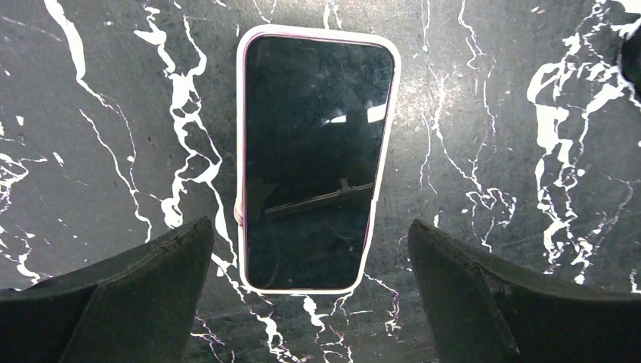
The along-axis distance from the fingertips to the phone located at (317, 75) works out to 2.1 inches.
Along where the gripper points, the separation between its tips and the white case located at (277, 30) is 2.4 inches.
